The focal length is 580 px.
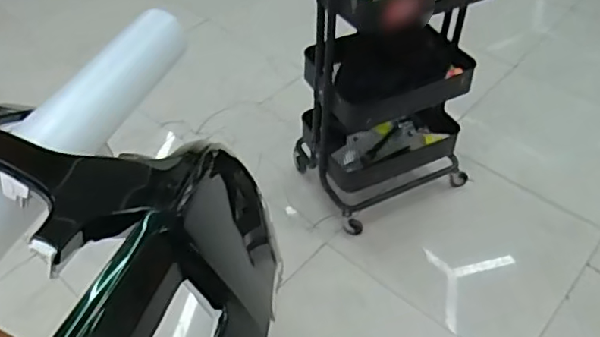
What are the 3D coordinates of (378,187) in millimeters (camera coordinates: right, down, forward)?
(241, 58, 1791)

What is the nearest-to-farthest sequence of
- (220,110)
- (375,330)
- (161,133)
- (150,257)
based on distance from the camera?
(150,257), (375,330), (161,133), (220,110)

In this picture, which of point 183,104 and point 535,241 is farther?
point 183,104

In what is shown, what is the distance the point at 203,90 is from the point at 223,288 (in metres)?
1.751

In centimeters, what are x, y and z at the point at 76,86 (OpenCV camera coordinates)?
(-26.5, -9.8, 68.0)

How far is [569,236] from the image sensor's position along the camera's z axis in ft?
5.593

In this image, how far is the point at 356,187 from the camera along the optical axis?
175.6 cm

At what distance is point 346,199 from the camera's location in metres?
1.741

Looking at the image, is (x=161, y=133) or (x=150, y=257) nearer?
(x=150, y=257)

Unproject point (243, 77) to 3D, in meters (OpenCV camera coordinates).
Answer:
(-0.245, -0.391, 2.478)

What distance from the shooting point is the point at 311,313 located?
5.278 ft

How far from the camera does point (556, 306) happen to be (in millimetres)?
1574

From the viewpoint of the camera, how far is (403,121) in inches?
78.82

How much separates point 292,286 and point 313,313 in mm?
99

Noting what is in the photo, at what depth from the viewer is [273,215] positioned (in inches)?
72.01

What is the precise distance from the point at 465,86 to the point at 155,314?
1.238 metres

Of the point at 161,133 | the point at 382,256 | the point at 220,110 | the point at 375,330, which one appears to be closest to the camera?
the point at 375,330

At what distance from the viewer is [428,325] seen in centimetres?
155.4

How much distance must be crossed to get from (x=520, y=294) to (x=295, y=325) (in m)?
0.601

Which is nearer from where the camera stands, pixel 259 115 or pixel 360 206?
pixel 360 206

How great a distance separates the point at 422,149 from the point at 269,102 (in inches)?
25.78

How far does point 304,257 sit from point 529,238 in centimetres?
67.4

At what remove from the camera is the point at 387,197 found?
1809 mm
